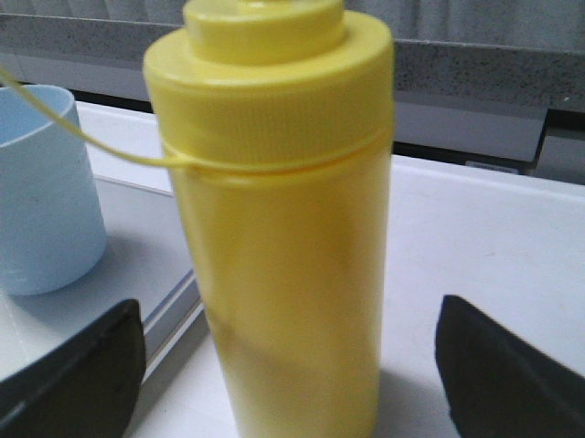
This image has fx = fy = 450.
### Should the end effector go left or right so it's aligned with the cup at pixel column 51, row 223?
Left.

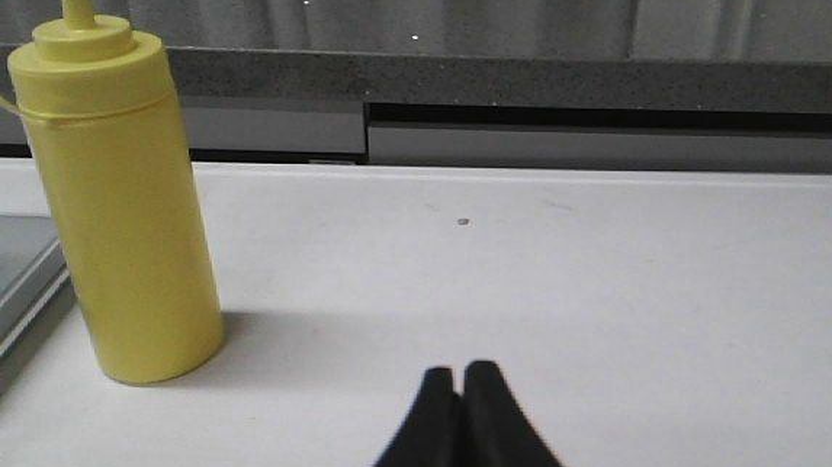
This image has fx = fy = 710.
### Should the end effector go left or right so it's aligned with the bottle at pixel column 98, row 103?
Left.

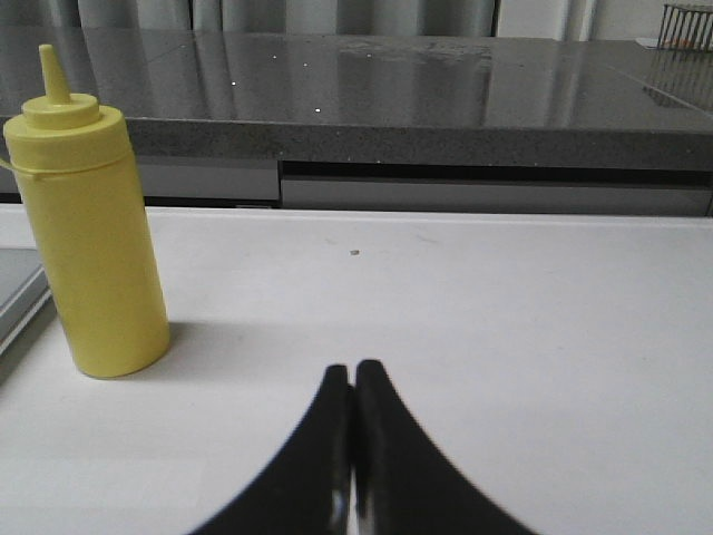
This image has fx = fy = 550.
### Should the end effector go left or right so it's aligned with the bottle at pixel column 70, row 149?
Left.

